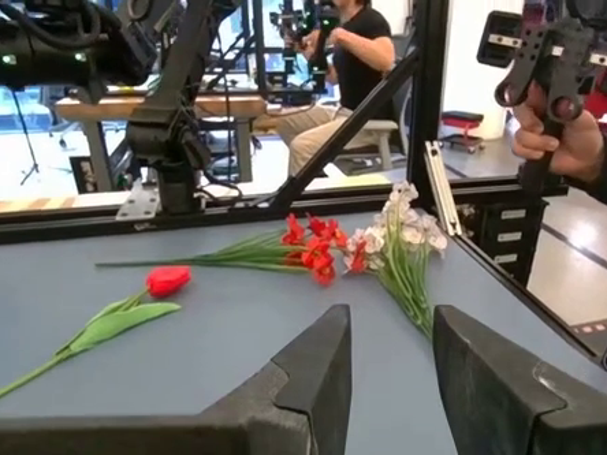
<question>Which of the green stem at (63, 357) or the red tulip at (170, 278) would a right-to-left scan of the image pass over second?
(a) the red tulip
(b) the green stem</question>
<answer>(b)</answer>
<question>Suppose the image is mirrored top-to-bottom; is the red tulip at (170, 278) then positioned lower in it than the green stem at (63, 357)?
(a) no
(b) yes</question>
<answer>(b)</answer>
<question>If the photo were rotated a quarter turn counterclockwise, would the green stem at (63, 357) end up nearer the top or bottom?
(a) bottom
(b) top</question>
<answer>(a)</answer>
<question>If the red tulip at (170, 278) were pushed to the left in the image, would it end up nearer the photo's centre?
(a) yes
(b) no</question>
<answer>(b)</answer>
